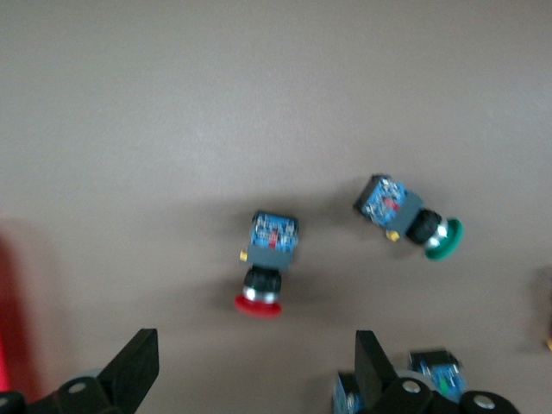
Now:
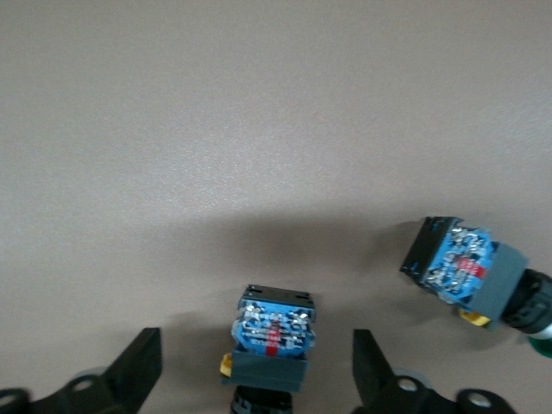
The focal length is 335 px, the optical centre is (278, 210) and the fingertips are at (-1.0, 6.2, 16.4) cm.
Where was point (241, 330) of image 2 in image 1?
[254, 234]
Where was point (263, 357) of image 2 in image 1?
[267, 249]
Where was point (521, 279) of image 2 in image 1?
[419, 212]
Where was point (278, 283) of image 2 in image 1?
[276, 210]
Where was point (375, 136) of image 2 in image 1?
[344, 120]
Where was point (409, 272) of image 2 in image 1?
[357, 207]
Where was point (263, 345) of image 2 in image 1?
[267, 242]
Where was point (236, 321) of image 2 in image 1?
[251, 228]
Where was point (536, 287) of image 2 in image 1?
[425, 217]
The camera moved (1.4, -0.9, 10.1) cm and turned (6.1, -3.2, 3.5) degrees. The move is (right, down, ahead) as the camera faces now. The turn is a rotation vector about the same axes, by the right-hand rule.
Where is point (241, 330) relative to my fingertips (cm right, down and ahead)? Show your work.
In image 1: (254, 234)
Lens distortion: small
With the camera's turn undone = (254, 234) rotated by (-6.1, 3.2, -3.5) degrees = (275, 271)
Shift in y = 271 - 330 = -59 px
Pixels from centre = 271 - 210 = 61 px
Depth = (focal length * move down - pixels from centre * move ahead) / shift = (335 * (-0.9) - 61 * 10.1) / (-59) = (-301.5 - 616.1) / (-59) = -917.6 / (-59) = 15.6 cm
Right of the camera = (x - centre x) * depth / focal length = (241 - 278) * 15.6 / 335 = -1.7 cm
Down from the camera = (y - centre y) * depth / focal length = (330 - 210) * 15.6 / 335 = 5.6 cm
From the fingertips = (right, down, depth) - fingertips = (-1.7, 5.6, 15.6) - (-1.0, 6.2, 16.4) = (-0.7, -0.6, -0.8) cm
Between the fingers? yes
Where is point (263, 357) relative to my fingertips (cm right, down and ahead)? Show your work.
In image 1: (267, 249)
Lens distortion: small
With the camera's turn undone = (267, 249) rotated by (-6.1, 3.2, -3.5) degrees = (289, 286)
Shift in y = 286 - 357 = -71 px
Pixels from centre = 286 - 210 = 76 px
Depth = (focal length * move down - pixels from centre * move ahead) / shift = (335 * (-0.9) - 76 * 10.1) / (-71) = (-301.5 - 767.6) / (-71) = -1069.1 / (-71) = 15.1 cm
Right of the camera = (x - centre x) * depth / focal length = (263 - 278) * 15.1 / 335 = -0.7 cm
Down from the camera = (y - centre y) * depth / focal length = (357 - 210) * 15.1 / 335 = 6.6 cm
From the fingertips = (right, down, depth) - fingertips = (-0.7, 6.6, 15.1) - (-1.0, 6.2, 16.4) = (0.3, 0.4, -1.3) cm
Between the fingers? yes
